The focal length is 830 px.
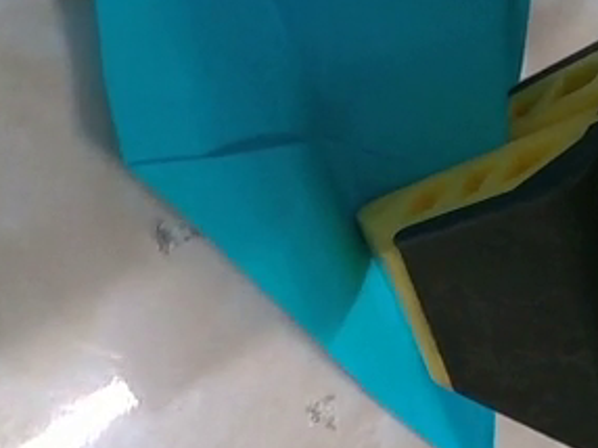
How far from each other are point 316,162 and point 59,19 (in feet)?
0.190

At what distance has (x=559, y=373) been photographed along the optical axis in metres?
0.137

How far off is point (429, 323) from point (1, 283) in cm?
7.5

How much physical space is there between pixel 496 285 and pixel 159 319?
0.195 feet

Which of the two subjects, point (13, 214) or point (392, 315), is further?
point (392, 315)

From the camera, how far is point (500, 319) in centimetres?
13.8

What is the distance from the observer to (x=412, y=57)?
0.512ft

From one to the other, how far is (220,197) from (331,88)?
3.2 centimetres

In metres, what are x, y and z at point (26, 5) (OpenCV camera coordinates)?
(-0.044, -0.035, 0.131)

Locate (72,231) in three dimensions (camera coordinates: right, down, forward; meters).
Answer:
(-0.038, 0.001, 0.137)

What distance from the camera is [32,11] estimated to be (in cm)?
13.2

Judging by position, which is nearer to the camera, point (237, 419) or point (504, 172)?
point (504, 172)

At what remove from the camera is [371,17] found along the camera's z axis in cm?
15.5

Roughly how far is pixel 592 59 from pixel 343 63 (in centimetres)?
4.4

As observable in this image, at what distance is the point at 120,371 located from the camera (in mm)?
144

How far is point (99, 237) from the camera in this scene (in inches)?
5.53

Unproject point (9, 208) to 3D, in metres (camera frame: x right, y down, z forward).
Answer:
(-0.047, -0.003, 0.129)

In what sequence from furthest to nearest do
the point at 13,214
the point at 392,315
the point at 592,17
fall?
the point at 592,17 → the point at 392,315 → the point at 13,214

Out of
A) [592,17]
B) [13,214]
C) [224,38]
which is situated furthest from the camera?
[592,17]

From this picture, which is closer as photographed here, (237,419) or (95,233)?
(95,233)

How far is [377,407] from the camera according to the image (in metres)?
0.191

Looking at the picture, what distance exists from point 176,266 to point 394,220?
0.041m

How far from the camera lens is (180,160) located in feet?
0.486
